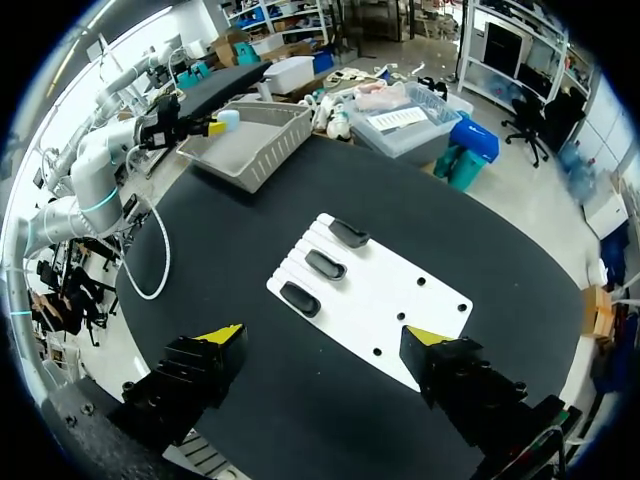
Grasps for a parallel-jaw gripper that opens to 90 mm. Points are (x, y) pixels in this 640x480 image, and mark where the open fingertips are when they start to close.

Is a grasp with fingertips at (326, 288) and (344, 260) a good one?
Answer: Yes

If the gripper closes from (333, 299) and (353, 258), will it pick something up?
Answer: Yes

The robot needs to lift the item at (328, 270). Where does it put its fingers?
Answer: [[317, 281], [336, 256]]

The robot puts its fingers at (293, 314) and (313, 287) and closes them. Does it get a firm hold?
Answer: Yes

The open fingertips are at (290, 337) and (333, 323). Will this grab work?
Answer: No

